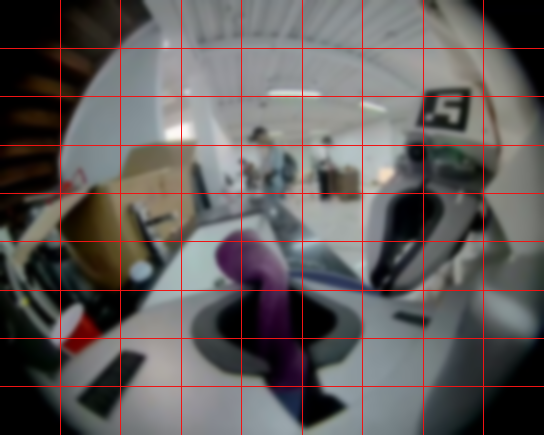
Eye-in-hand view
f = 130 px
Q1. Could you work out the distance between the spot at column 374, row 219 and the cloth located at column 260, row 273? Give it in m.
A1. Just about 0.11 meters.

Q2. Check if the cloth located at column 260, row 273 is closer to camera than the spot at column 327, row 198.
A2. Yes

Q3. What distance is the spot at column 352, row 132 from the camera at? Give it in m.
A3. It's 4.15 meters away.

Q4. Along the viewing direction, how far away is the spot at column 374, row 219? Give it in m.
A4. It's roughly 0.10 meters from the lens.

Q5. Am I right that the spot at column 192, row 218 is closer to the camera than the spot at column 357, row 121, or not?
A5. Yes

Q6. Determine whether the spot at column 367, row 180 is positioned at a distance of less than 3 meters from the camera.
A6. No

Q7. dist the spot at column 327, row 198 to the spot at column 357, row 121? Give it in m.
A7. It comes to 3.53 meters.

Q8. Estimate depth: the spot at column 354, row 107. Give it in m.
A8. The spot at column 354, row 107 sits about 2.86 meters away.

